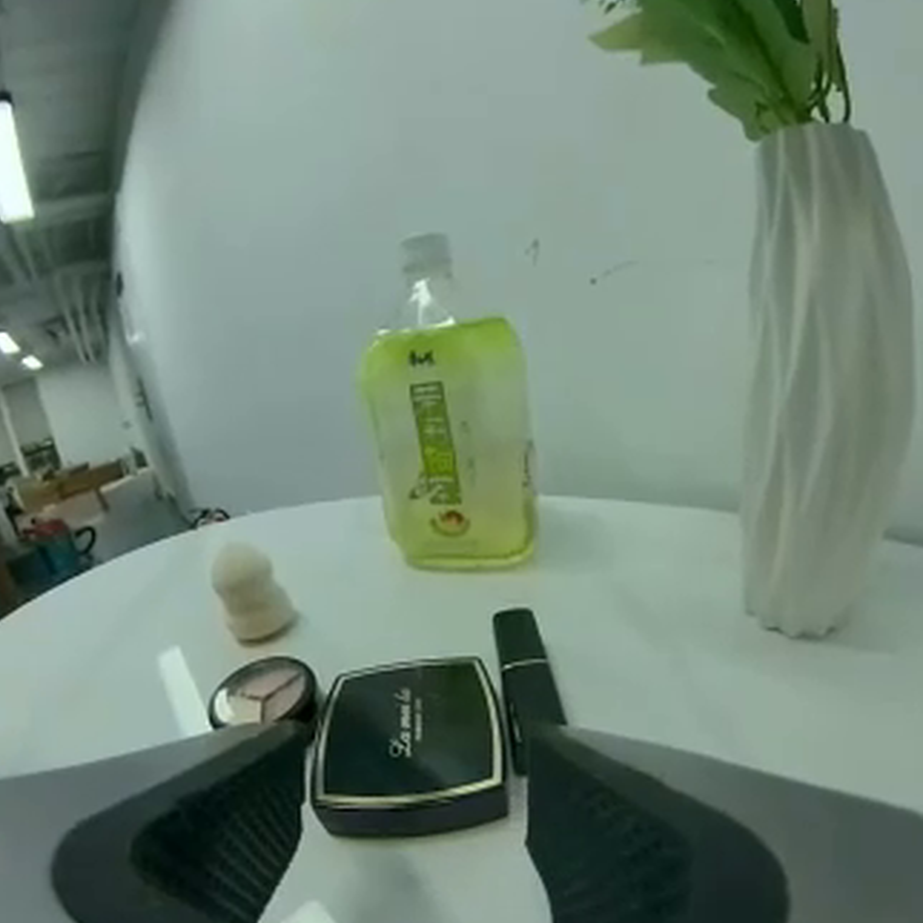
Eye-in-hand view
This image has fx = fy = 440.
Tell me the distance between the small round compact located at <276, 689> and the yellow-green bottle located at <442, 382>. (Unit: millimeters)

175 mm

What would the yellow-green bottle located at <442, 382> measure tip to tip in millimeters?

202 mm

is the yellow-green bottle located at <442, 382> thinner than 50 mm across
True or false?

false

